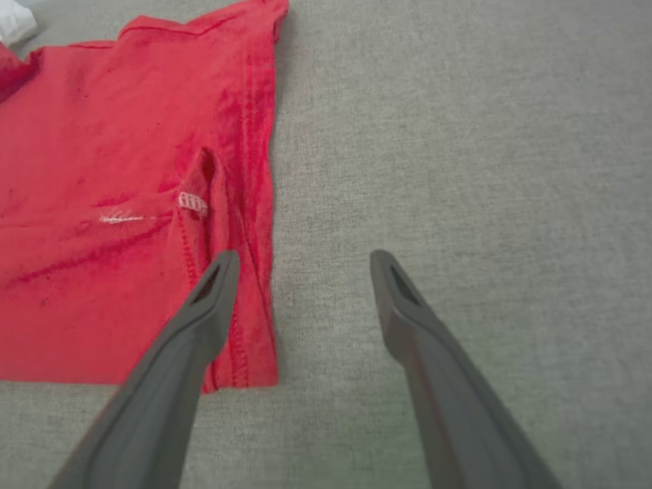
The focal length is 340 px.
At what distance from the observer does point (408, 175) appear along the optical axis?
0.525ft

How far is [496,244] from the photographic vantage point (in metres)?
0.15

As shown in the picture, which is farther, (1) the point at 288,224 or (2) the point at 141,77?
(2) the point at 141,77

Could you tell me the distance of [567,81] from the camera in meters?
0.17

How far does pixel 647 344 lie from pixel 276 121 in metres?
0.19

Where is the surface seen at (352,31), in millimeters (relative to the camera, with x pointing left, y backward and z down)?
(-16, -203, -131)

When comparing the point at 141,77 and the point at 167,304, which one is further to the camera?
the point at 141,77

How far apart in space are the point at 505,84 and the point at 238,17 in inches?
6.63

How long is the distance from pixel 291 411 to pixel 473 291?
87 millimetres

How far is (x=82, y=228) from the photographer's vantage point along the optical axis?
0.15 meters

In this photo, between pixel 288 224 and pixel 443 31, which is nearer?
pixel 288 224

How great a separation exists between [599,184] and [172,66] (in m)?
0.24

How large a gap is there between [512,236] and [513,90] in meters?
0.08

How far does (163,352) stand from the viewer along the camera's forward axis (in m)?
0.07

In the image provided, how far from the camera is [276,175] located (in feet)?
0.54

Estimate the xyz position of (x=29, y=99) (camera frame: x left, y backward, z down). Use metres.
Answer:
(0.212, -0.216, -0.104)

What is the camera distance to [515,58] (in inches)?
7.18

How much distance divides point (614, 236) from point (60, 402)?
252 mm

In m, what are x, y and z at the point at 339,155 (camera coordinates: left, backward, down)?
(-0.007, -0.167, -0.045)

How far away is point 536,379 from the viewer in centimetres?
12.8

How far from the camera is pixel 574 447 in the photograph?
120 millimetres
